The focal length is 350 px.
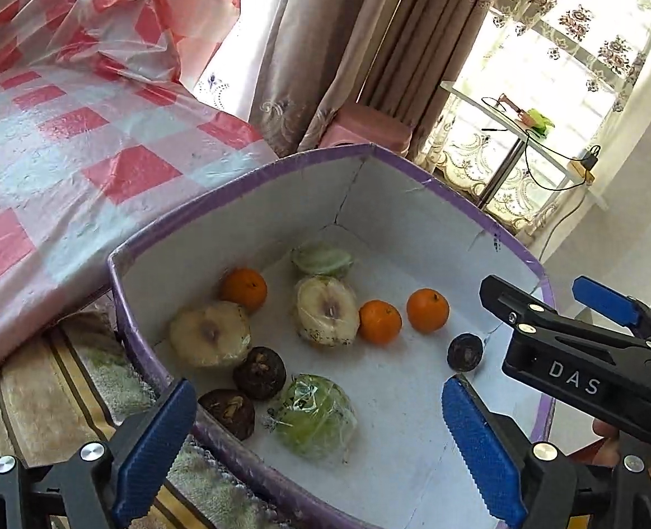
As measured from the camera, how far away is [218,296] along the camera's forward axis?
0.912 ft

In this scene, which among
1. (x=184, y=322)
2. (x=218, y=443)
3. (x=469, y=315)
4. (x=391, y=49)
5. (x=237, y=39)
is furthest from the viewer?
(x=391, y=49)

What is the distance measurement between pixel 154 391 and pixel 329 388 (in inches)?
4.87

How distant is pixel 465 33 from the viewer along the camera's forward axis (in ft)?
3.619

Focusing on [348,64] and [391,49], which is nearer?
[348,64]

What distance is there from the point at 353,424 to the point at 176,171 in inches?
8.61

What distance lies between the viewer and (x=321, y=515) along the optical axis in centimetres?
10.0

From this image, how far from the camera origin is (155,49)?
279 mm

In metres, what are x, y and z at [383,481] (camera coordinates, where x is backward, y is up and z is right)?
(-0.223, -0.164, 0.045)

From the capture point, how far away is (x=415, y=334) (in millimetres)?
339

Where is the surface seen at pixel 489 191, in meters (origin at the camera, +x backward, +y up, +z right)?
(-1.354, 0.326, 0.707)

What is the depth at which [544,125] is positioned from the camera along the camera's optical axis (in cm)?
120.4

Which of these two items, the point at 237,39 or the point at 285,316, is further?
the point at 237,39

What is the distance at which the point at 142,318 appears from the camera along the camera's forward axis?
7.95 inches

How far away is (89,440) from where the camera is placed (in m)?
0.098

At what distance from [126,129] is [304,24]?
84.4cm

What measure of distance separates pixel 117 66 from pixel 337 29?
31.78 inches

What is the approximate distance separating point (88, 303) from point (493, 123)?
1.809 meters

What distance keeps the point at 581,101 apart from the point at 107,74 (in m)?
1.914

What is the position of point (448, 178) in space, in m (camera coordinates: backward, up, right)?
(-1.786, 0.483, 0.678)

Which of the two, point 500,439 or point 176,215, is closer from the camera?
point 500,439

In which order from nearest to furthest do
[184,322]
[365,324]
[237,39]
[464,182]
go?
[184,322], [365,324], [237,39], [464,182]

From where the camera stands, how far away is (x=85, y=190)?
178 mm
